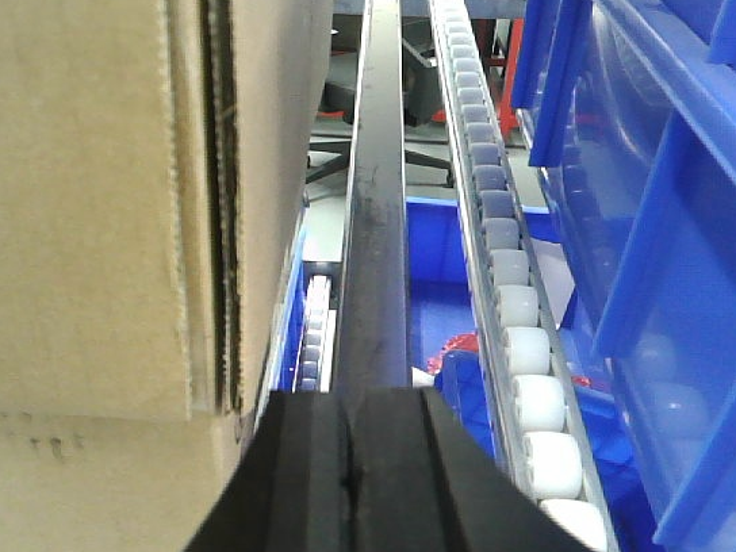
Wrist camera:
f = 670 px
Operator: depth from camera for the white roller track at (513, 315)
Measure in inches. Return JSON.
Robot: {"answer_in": 17.2}
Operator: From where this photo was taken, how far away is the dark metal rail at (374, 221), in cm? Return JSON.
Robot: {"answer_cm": 39.4}
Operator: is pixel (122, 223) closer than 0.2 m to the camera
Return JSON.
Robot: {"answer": true}
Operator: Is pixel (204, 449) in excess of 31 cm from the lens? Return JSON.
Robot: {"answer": false}
